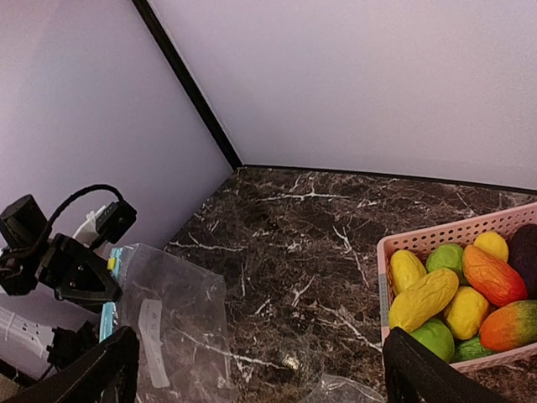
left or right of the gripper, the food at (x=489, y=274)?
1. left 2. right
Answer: 2
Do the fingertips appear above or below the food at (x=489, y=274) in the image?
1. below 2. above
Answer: 1
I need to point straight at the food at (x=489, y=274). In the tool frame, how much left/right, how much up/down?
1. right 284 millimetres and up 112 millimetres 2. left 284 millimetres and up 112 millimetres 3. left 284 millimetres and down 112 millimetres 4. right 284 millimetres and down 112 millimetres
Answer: 4
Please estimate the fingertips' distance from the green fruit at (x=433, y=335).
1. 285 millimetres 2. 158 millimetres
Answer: 1
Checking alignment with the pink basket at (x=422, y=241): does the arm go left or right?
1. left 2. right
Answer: 2
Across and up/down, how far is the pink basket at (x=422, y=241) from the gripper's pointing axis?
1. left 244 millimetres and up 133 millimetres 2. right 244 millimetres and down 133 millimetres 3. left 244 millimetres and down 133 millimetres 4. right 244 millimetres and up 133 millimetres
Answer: 2
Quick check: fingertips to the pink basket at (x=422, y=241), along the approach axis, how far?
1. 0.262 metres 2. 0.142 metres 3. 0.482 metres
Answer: 1
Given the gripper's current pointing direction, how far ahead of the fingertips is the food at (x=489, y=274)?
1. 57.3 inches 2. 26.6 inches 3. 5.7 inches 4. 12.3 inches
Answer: 3
